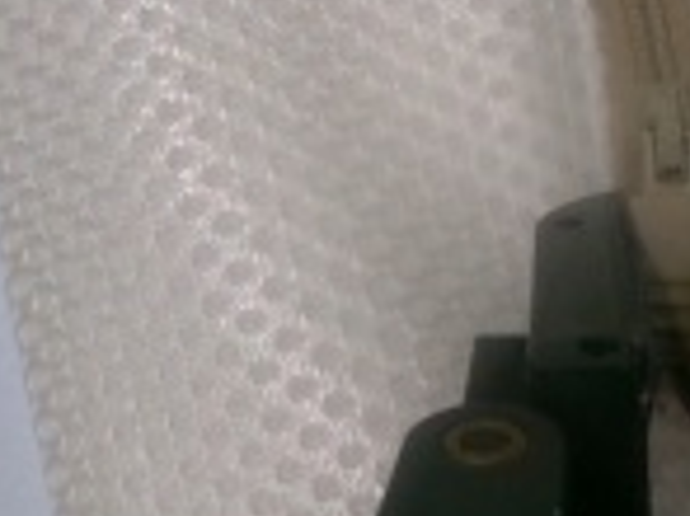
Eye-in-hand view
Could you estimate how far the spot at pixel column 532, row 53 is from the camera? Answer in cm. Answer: 11.5 centimeters
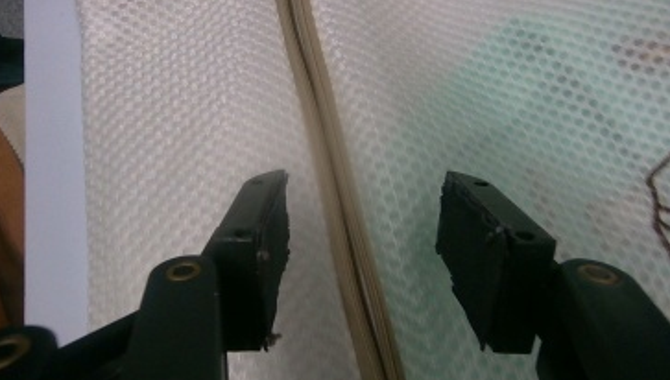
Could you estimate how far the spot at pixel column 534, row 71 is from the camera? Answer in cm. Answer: 14.7 centimeters
